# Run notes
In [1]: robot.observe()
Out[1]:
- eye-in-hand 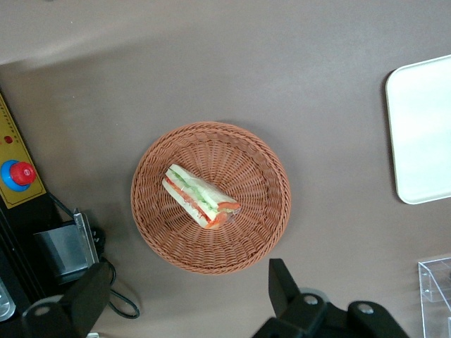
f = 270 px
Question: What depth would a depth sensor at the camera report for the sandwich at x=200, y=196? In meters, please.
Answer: 0.456 m

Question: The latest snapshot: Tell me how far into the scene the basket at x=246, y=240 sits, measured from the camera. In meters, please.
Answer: 0.553 m

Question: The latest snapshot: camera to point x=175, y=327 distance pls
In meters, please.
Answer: 0.626 m

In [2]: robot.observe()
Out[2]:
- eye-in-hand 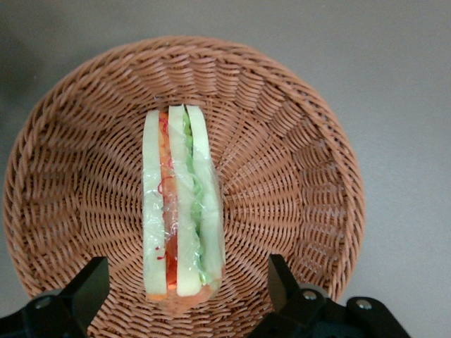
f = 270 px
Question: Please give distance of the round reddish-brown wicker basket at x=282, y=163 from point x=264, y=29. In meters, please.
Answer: 0.127 m

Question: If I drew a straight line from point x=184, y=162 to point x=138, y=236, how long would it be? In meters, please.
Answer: 0.113 m

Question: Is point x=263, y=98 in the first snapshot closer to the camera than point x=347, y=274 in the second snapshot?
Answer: No

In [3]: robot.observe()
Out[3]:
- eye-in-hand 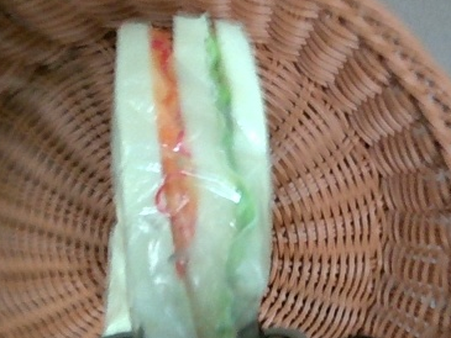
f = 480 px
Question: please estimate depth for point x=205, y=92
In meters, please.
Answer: 0.143 m

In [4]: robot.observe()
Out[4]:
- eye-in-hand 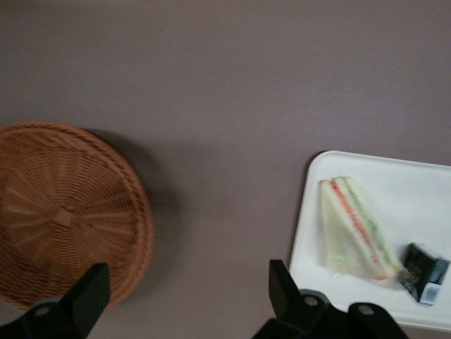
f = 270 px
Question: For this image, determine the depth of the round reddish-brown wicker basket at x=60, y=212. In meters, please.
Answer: 0.426 m

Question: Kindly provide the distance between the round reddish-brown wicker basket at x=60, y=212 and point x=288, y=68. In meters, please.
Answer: 0.410 m

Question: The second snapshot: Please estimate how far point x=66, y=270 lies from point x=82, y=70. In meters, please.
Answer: 0.179 m

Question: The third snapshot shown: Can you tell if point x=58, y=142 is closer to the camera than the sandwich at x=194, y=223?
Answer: No

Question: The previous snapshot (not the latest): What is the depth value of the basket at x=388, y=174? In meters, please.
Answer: 0.232 m

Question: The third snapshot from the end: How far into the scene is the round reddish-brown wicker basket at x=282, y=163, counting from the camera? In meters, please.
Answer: 0.259 m

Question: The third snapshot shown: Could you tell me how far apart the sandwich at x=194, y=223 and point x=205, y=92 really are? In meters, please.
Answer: 0.041 m

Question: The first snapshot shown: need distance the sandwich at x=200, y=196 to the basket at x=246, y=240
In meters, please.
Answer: 0.161 m

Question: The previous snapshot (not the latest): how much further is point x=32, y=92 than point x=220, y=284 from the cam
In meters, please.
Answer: 0.121 m

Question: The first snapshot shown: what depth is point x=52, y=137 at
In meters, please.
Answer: 0.535 m

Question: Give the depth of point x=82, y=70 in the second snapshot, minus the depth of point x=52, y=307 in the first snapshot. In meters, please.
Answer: 0.095 m

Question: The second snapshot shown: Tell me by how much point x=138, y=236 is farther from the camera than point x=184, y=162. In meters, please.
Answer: 0.068 m

